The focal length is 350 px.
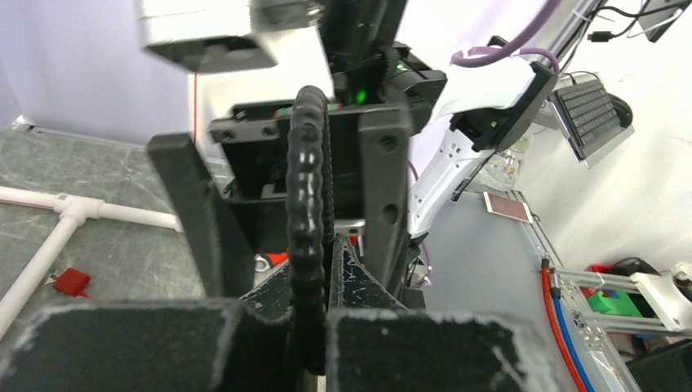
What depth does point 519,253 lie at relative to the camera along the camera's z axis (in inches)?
35.34

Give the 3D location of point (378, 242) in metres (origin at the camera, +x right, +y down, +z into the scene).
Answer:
(0.015, 0.021, 0.165)

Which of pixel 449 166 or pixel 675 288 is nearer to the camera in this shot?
pixel 449 166

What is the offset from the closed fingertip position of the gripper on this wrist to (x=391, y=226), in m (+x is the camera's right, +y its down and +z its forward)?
(0.027, -0.004, 0.014)

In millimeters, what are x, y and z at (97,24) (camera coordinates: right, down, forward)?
(-438, -308, 616)

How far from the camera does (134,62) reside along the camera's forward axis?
2.197ft

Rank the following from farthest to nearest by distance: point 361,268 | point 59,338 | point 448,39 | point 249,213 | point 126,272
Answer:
1. point 448,39
2. point 126,272
3. point 249,213
4. point 361,268
5. point 59,338

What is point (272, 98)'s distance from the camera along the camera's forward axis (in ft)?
0.57

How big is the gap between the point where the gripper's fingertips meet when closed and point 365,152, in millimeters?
40

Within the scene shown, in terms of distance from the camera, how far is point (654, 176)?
1442 millimetres

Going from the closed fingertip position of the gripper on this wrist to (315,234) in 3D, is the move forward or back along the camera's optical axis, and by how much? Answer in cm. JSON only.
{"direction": "back", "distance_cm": 8.1}

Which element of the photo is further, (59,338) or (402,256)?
(402,256)

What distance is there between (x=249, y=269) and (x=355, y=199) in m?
0.07

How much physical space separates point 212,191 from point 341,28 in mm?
116

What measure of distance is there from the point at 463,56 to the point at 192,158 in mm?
306

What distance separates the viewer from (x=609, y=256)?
1883 millimetres

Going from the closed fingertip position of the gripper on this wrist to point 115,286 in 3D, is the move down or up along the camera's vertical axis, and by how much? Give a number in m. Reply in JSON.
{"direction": "down", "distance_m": 0.119}

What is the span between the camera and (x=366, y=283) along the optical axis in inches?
3.55

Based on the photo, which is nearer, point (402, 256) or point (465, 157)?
point (402, 256)

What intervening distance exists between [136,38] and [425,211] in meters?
0.60

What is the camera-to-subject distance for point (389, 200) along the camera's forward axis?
0.16 m

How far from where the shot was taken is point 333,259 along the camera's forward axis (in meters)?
0.11

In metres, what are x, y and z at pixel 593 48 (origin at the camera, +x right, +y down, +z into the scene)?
(0.680, -0.409, 0.953)

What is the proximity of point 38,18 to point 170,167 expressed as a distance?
0.70 meters

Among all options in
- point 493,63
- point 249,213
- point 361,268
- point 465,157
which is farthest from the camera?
point 465,157

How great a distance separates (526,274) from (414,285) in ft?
1.07

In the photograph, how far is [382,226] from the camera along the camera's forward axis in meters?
0.16
